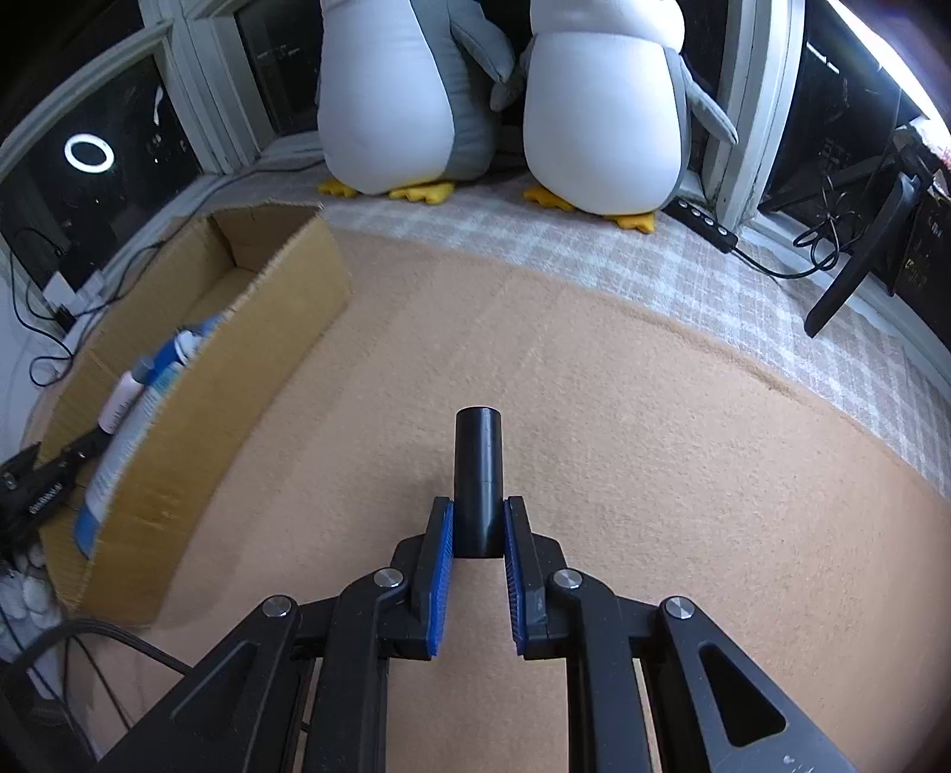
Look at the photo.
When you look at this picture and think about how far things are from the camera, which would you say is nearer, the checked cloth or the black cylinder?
the black cylinder
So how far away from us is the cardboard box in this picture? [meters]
0.14 m
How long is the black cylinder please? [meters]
0.05 m
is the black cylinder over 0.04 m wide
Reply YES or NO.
NO
